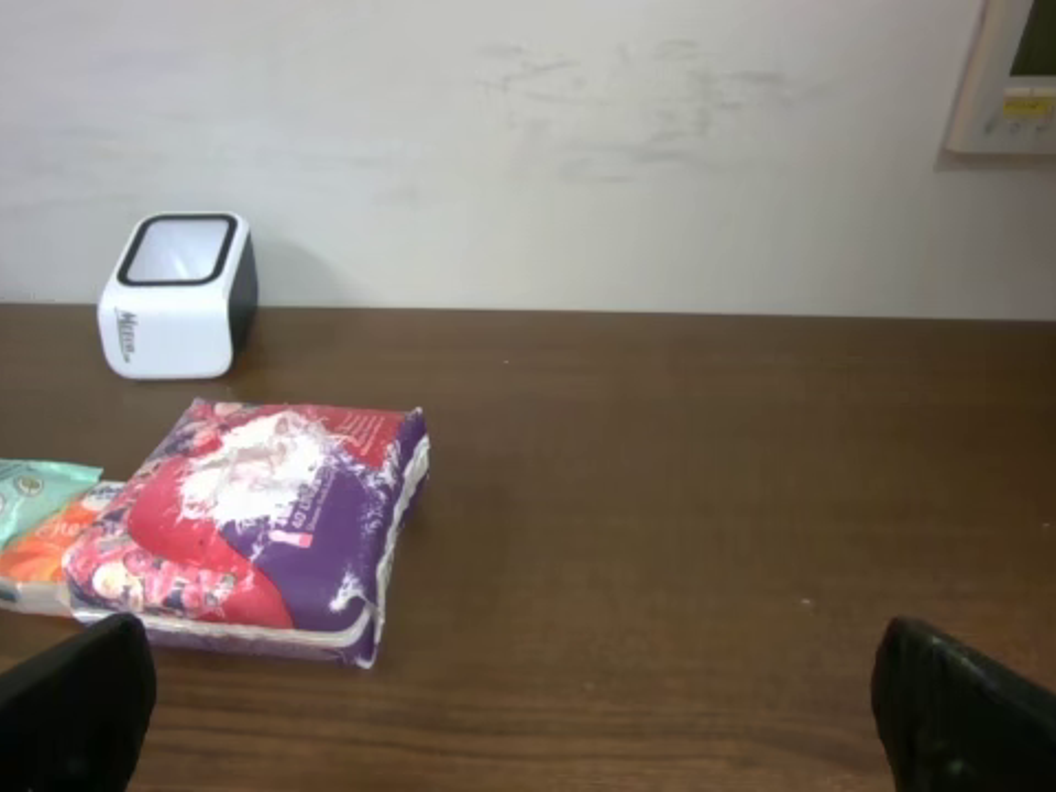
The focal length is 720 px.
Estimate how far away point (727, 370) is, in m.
0.53
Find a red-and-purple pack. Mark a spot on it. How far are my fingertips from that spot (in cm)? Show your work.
Where the fingertips would meet: at (502, 655), depth ≈ 9.5 cm
Red-and-purple pack: at (238, 542), depth ≈ 27.6 cm
Forward = object depth - fingertip depth = 27.6 - 9.5 = 18.1 cm
Right of the fingertips ≈ -10.3 cm
Down from the fingertips ≈ 2.3 cm
Total distance = √(forward² + right² + down²) = √(18.1² + (-10.3)² + 2.3²) = 21.0 cm
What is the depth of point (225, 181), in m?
0.58
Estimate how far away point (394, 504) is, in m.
0.32
